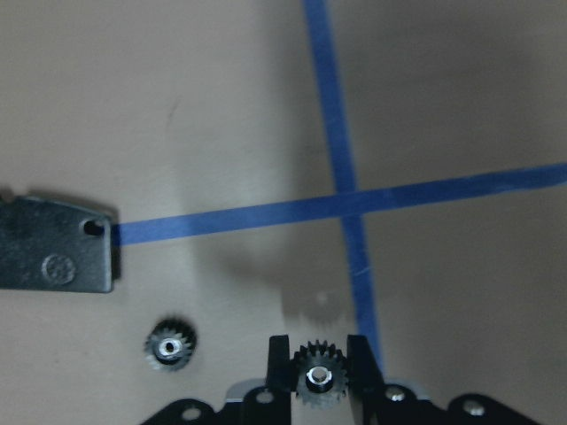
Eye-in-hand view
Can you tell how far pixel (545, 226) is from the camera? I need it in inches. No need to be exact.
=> 7
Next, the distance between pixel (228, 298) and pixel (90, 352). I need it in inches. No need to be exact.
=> 3
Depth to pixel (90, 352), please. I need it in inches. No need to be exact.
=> 8
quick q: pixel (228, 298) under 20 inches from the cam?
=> Yep
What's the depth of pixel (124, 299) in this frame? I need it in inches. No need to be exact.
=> 8
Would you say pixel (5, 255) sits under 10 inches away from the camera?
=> Yep
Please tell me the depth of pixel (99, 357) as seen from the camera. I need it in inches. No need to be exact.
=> 8
